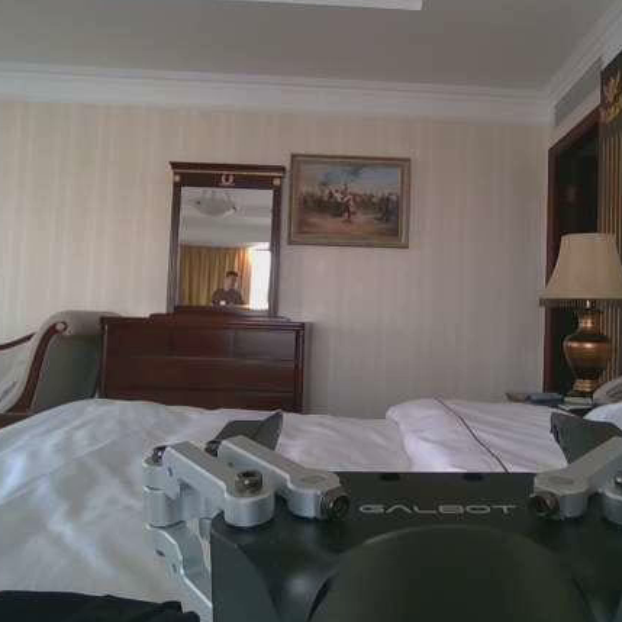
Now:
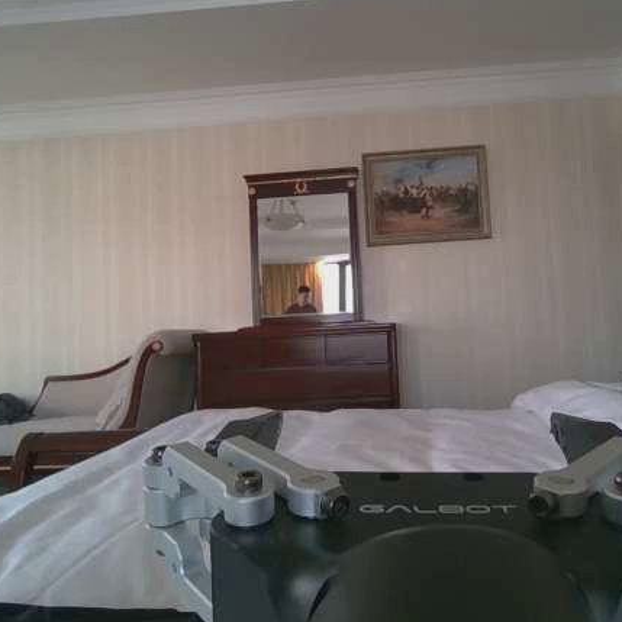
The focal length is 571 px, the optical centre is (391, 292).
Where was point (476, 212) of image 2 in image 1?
[396, 222]
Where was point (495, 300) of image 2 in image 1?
[405, 308]
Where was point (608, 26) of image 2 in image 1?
[532, 62]
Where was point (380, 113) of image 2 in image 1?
[312, 116]
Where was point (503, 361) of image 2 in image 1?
[408, 367]
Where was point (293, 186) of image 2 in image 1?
[219, 177]
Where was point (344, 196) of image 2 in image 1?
[269, 193]
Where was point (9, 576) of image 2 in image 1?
out of view
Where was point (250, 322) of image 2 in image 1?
[163, 309]
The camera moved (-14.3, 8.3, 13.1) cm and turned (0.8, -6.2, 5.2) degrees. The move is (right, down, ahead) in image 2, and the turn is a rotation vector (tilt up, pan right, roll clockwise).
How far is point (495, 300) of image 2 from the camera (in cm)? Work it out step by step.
Same point in image 1: (405, 308)
Lens distortion: small
Without the rotation = (405, 308) rotated by (-0.8, 6.2, -5.2) degrees = (469, 312)
Disparity in x = 469 − 495 = -26 px
Pixels from centre = 469 − 391 = 78 px
Depth = (focal length × move right − pixels from centre × move ahead) / disparity = (571 × (-14.3) − 78 × 13.1) / (-26) = (-8165.3 − 1021.8) / (-26) = -9187.1 / (-26) = 353.4 cm
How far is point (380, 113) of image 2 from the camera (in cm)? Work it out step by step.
Same point in image 1: (312, 116)
Lens distortion: small
Without the rotation = (312, 116) rotated by (-0.8, 6.2, -5.2) degrees = (359, 131)
Disparity in x = 359 − 380 = -21 px
Pixels from centre = 359 − 391 = -32 px
Depth = (focal length × move right − pixels from centre × move ahead) / disparity = (571 × (-14.3) − (-32) × 13.1) / (-21) = (-8165.3 − (-419.2)) / (-21) = -7746.1 / (-21) = 368.9 cm
